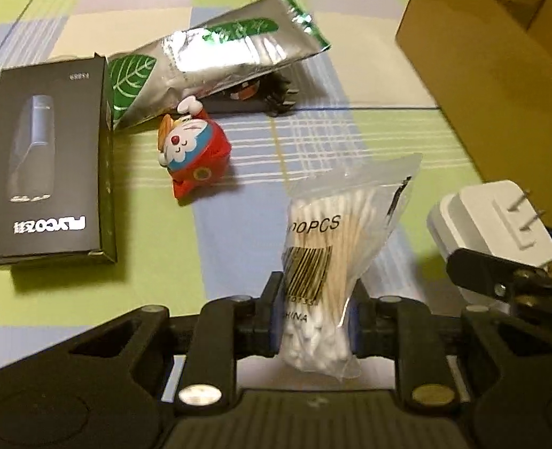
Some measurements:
- distance from camera to the spot at (246,250)? Answer in a sentence.
- It's about 0.257 m away.
- What distance separates the checked tablecloth located at (355,82) from the camera? Tell me briefly.
- Depth: 0.367 m.
- How far away does the silver-green foil pouch located at (216,51) sit from the point where this was shot? Answer in a sentence.
- It's about 0.278 m away.
- Tell me the distance from the camera to the black product box located at (48,162). Answer in a sentence.
- The black product box located at (48,162) sits about 0.199 m away.
